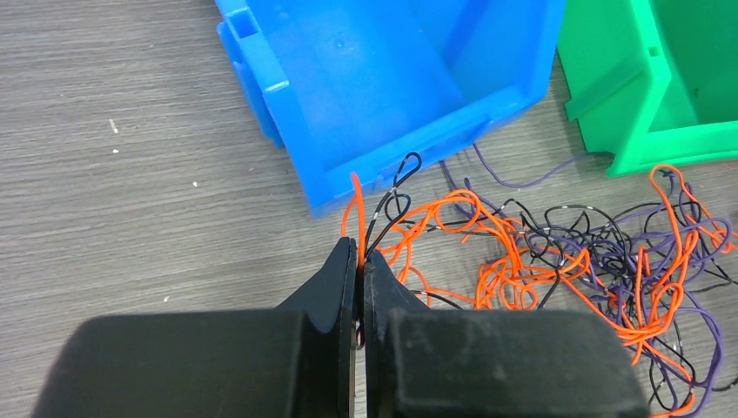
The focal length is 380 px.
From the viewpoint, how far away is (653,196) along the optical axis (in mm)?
275

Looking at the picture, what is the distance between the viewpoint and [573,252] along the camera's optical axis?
0.848ft

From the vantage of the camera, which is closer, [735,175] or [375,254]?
[375,254]

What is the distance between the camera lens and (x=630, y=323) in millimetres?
248

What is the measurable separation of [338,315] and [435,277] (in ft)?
0.559

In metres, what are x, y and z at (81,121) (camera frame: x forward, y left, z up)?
(0.242, 0.187, 0.058)

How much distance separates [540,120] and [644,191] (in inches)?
3.64

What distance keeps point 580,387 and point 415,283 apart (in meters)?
0.214

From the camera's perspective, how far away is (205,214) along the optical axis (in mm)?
237

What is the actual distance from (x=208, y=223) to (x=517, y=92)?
203mm

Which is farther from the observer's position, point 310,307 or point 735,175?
point 735,175

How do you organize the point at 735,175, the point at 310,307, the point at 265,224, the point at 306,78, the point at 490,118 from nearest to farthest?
the point at 310,307 < the point at 490,118 < the point at 265,224 < the point at 306,78 < the point at 735,175

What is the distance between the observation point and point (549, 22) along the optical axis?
18.4 centimetres

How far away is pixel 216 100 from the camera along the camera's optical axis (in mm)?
255

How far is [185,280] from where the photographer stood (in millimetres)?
227

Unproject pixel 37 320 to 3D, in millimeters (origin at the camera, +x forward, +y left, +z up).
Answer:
(213, 190, -64)

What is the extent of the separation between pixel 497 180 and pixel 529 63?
84 mm

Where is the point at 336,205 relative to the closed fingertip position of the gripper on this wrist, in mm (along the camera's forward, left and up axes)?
(58, 15, 21)

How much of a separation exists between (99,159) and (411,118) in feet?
0.676

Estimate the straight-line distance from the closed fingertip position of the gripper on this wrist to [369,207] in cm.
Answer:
10.4

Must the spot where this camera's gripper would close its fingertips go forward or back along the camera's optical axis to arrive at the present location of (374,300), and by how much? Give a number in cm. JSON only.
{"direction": "back", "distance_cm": 6.3}

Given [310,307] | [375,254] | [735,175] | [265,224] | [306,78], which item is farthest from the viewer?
[735,175]

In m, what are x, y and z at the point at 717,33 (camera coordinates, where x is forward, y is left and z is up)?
(0.273, -0.254, 0.129)

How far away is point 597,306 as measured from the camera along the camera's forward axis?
0.823 feet

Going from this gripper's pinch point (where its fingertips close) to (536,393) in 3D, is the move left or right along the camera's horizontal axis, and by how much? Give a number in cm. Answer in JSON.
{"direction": "right", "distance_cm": 1.7}

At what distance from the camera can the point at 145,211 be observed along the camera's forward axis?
23.4 centimetres
